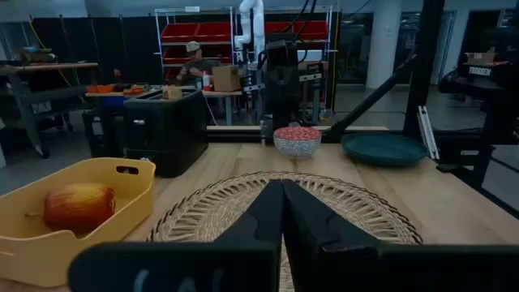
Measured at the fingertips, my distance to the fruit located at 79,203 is 37 centimeters.
